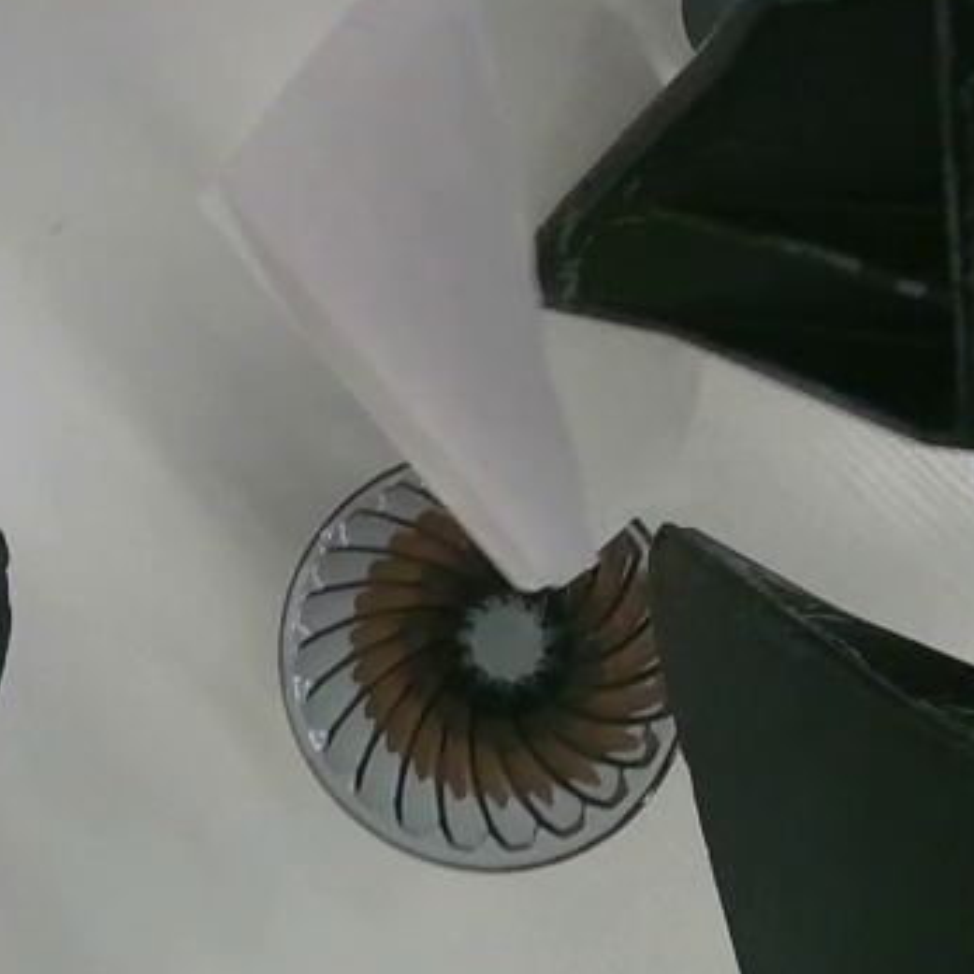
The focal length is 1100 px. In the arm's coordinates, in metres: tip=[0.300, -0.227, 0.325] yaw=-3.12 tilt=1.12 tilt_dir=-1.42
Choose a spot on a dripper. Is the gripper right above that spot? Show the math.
Dripper: at (487, 669)
Where the gripper would land: (510, 621)
Error right in the image ~ -0.008 m
Error up in the image ~ -0.016 m
Image right, in the arm's axes = (cos(yaw), sin(yaw)) = (cos(-3.12), sin(-3.12)) = (-1.000, -0.022)
Image up, in the arm's axes = (-sin(yaw), cos(yaw)) = (0.022, -1.000)
Move = error right * image right + error up * image up = -0.008 * (-1.000, -0.022) + (-0.016) * (0.022, -1.000) = (0.008, 0.016) m
New position = tip + move = (0.300, -0.227) + (0.008, 0.016) = (0.308, -0.211) m
Length of the move = sqrt(0.008**2 + 0.016**2) = 0.018 m
Lined up (within 0.02 m)? 0.018 < 0.02, so yes
